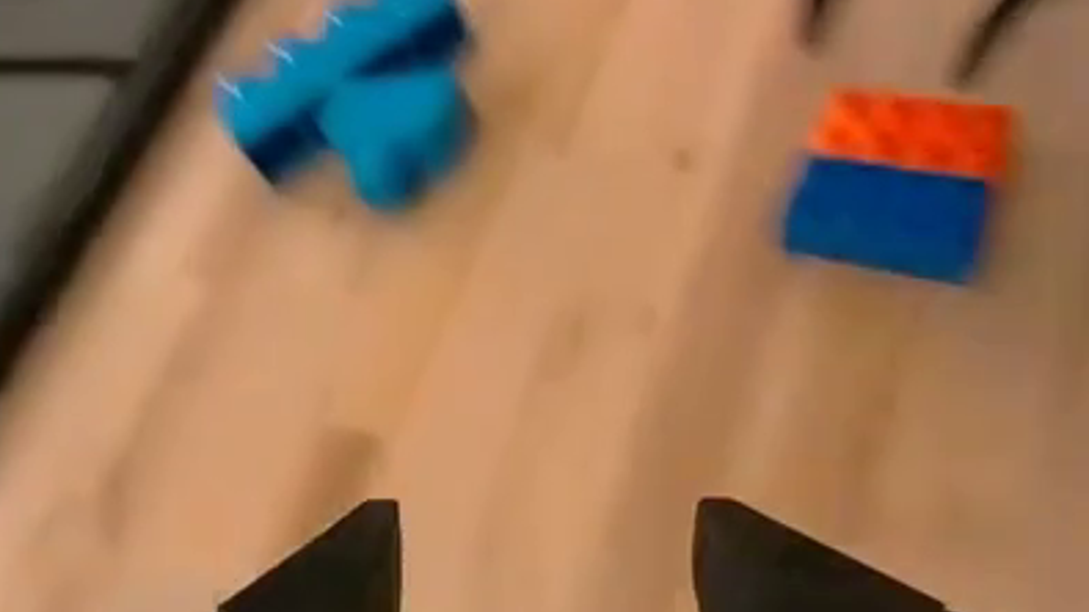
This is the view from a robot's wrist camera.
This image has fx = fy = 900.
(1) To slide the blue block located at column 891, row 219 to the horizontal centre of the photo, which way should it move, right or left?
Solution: Left.
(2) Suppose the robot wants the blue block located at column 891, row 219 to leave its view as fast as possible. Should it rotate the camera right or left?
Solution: Left.
